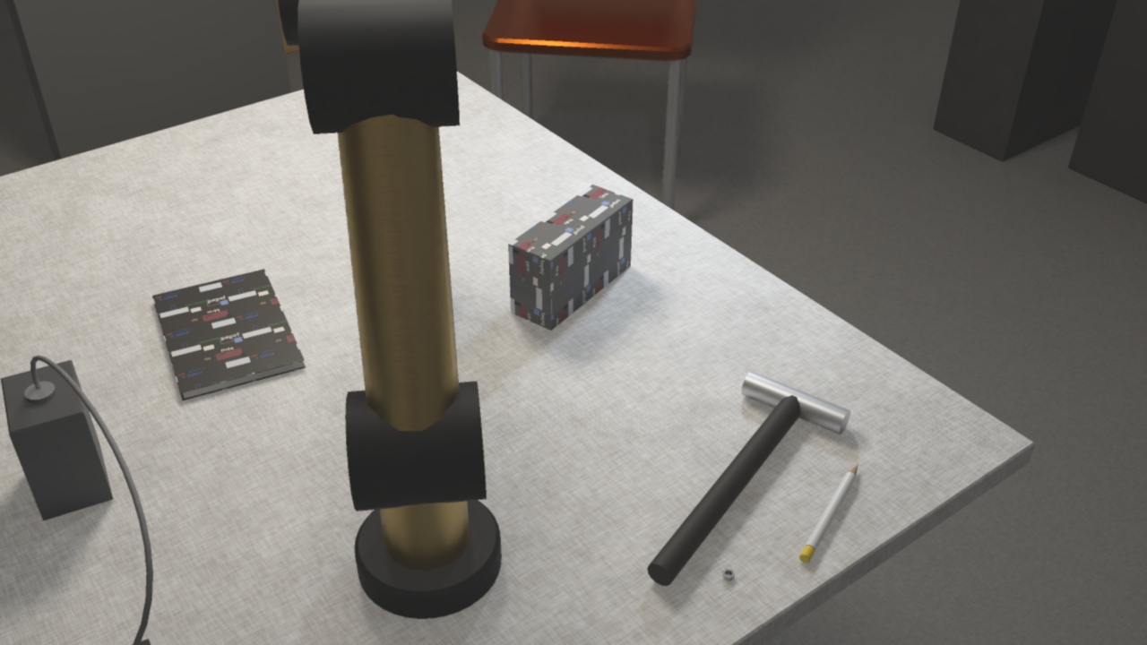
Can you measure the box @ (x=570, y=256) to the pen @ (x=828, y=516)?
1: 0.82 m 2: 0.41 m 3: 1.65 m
2
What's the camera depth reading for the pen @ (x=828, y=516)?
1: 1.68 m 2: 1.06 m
2
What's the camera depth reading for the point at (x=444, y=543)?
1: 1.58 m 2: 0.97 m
2
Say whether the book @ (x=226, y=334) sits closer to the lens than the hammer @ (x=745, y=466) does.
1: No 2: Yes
1
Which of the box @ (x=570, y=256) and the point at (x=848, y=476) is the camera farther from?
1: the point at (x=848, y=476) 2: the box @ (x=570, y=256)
2
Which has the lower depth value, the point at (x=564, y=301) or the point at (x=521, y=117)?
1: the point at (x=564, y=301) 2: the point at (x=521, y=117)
1
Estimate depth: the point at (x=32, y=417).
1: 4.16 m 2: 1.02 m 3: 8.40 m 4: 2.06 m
2
